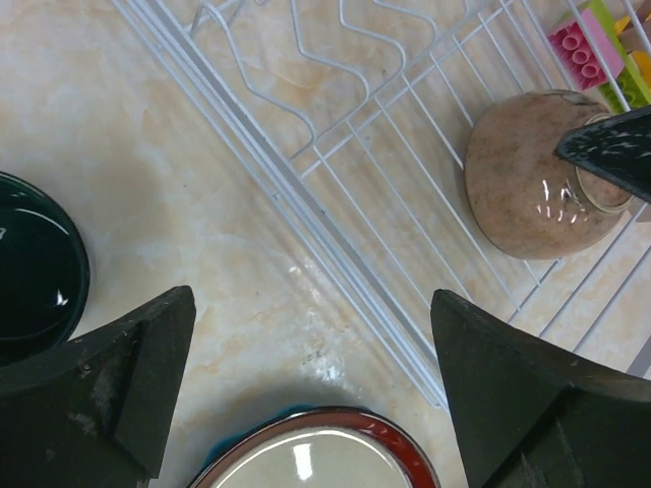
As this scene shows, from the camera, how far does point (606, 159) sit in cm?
20.2

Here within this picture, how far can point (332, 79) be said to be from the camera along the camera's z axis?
32.0 centimetres

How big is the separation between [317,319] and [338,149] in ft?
0.402

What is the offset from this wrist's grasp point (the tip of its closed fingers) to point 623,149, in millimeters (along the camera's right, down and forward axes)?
(137, -61, 48)

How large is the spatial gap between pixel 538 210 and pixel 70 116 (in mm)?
300

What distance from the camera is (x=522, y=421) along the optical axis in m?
0.086

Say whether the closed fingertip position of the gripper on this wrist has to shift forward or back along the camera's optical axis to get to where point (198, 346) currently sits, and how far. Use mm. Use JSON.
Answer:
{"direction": "forward", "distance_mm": 127}

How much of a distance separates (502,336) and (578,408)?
0.033m

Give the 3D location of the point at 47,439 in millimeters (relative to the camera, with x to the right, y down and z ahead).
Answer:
(-44, 31, 67)

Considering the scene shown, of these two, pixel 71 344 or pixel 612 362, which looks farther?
pixel 612 362

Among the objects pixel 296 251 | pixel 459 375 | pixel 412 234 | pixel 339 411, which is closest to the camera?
pixel 459 375

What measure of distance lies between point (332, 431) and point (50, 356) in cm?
22.5

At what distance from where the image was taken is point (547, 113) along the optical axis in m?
0.295

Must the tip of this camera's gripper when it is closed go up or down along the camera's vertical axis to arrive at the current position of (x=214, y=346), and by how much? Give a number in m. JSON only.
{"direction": "down", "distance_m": 0.046}

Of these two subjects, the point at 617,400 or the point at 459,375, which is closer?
the point at 617,400

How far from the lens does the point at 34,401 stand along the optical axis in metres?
0.064

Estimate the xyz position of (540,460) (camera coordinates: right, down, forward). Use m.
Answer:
(0.038, 0.039, 0.079)

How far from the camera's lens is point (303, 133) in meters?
0.310

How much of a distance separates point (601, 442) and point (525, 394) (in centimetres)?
2.2

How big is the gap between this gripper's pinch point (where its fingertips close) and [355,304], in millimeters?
173

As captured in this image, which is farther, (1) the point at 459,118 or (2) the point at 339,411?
(1) the point at 459,118

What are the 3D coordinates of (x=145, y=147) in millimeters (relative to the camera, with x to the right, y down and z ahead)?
(-112, -60, 267)

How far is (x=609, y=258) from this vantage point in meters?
0.429

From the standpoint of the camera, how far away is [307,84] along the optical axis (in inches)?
12.26

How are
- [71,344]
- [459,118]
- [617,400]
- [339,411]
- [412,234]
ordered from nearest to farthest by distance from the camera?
[617,400]
[71,344]
[339,411]
[412,234]
[459,118]

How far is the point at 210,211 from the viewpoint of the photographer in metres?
0.282

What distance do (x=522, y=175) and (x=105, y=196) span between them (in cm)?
26.6
